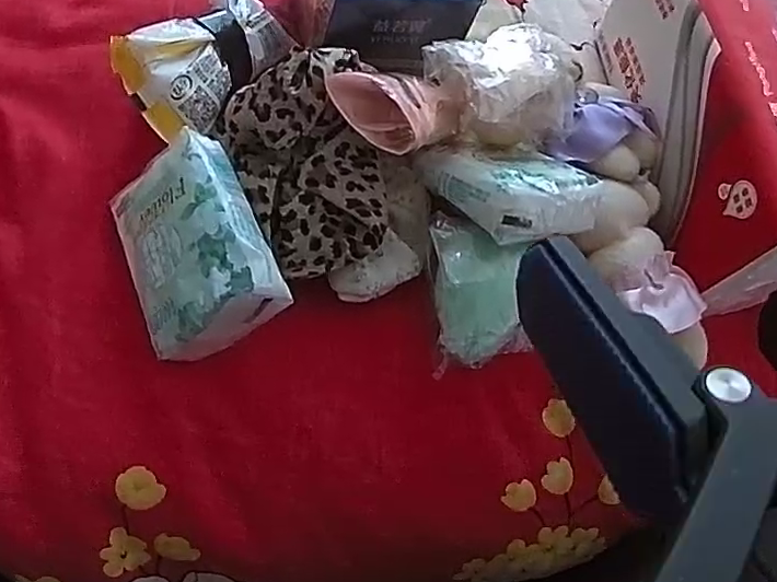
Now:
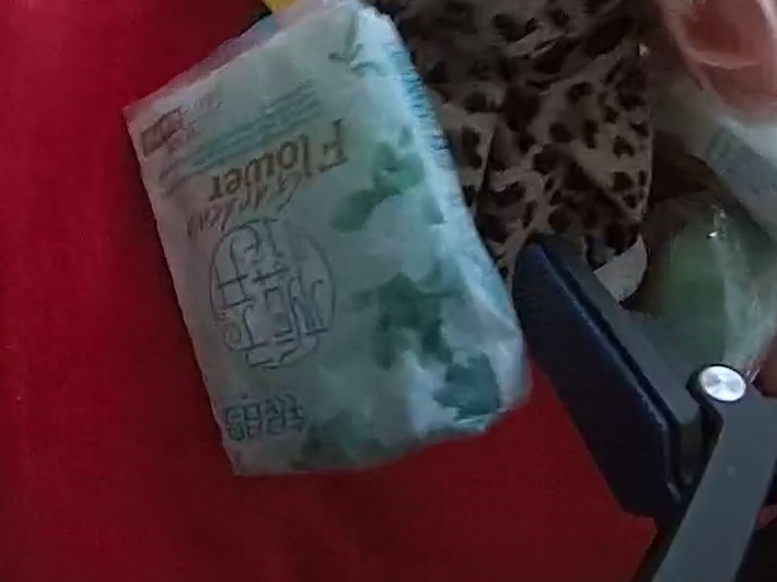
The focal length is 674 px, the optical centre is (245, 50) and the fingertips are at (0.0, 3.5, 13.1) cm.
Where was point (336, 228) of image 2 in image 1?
[181, 220]
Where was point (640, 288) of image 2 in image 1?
[424, 270]
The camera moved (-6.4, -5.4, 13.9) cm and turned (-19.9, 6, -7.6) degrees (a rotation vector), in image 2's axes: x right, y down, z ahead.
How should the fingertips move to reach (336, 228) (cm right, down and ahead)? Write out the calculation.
Match in image 1: (181, 220)
Lens distortion: small
With the camera's turn undone = (181, 220) rotated by (19.9, -6, 7.6) degrees = (104, -31)
Disparity in y = -31 − 228 = -259 px
Pixels from centre = -31 − 50 = -81 px
Depth = (focal length × move down − pixels from centre × move ahead) ÷ disparity = (674 × (-5.4) − (-81) × 13.9) ÷ (-259) = (-3639.6 − (-1125.9)) ÷ (-259) = -2513.7 ÷ (-259) = 9.7 cm
Right of the camera = (x − centre x) × depth ÷ focal length = (336 − 245) × 9.7 ÷ 674 = 1.3 cm
Down from the camera = (y − centre y) × depth ÷ focal length = (228 − 50) × 9.7 ÷ 674 = 2.6 cm
Offset = (right, down, depth) − fingertips = (1.3, 2.6, 9.7) − (0.0, 3.5, 13.1) = (1.3, -0.9, -3.4) cm
Between the fingers? maybe
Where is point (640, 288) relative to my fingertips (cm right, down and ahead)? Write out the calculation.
Match in image 1: (424, 270)
Lens distortion: too large to triangulate
Depth ≈ 14.2 cm
Right of the camera ≈ 10.1 cm
Down from the camera ≈ 6.1 cm
Offset = (right, down, depth) − fingertips = (10.1, 6.1, 14.2) − (0.0, 3.5, 13.1) = (10.1, 2.6, 1.1) cm
Between the fingers? no
